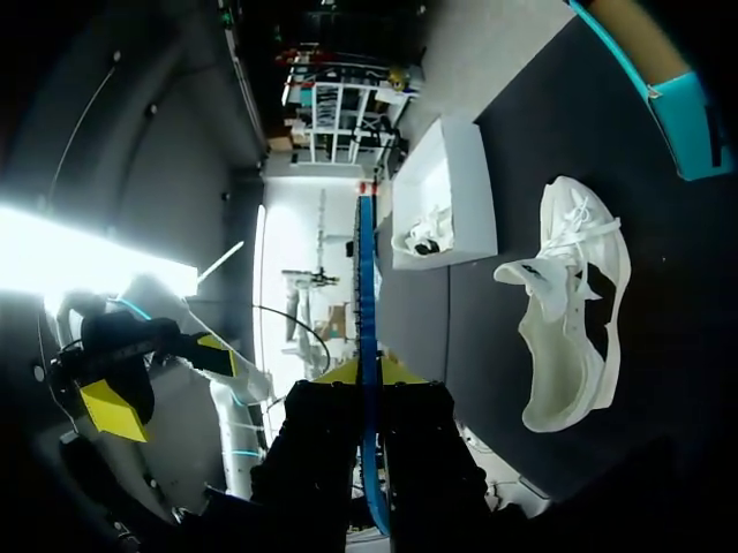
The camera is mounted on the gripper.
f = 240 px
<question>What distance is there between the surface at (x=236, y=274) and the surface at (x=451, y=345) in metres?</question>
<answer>4.81 metres</answer>
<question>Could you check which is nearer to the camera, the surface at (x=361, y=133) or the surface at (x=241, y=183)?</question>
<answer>the surface at (x=361, y=133)</answer>
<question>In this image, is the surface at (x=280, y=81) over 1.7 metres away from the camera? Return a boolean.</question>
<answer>true</answer>
